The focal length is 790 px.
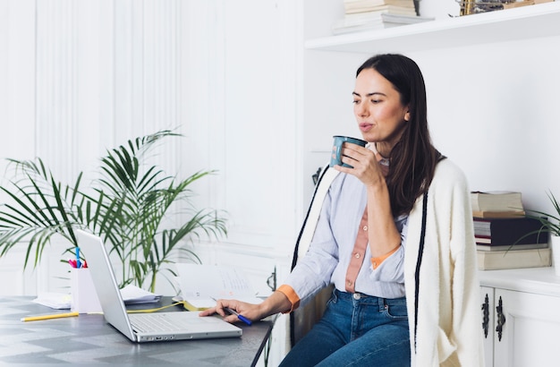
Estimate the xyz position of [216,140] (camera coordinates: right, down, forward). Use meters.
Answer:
(-0.33, -0.22, 4.14)

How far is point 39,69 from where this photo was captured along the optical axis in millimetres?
3826

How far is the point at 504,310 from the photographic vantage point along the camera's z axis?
8.41ft

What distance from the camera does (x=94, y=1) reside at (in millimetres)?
3936

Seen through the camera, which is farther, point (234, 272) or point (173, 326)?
point (234, 272)

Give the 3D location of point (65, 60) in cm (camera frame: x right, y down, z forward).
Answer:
(-105, -60, 388)

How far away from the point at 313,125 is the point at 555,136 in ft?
3.17

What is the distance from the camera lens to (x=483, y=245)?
2.74 metres

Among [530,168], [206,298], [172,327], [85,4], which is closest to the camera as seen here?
[172,327]

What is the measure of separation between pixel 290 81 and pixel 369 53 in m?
0.38

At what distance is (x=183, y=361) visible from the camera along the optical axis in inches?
66.4

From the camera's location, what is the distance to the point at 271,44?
12.6ft

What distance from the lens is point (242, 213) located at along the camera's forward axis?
4.05m

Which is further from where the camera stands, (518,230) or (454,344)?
(518,230)

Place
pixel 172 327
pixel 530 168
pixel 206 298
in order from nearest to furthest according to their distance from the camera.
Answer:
pixel 172 327 → pixel 206 298 → pixel 530 168

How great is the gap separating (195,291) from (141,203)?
56.6 inches

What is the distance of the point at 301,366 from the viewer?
221cm

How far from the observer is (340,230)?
245 centimetres

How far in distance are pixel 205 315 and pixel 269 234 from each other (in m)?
1.76

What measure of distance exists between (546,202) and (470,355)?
0.93 metres

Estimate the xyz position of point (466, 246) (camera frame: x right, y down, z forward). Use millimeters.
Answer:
(527, 178, 2234)

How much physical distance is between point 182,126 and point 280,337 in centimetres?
128

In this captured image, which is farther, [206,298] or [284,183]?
[284,183]
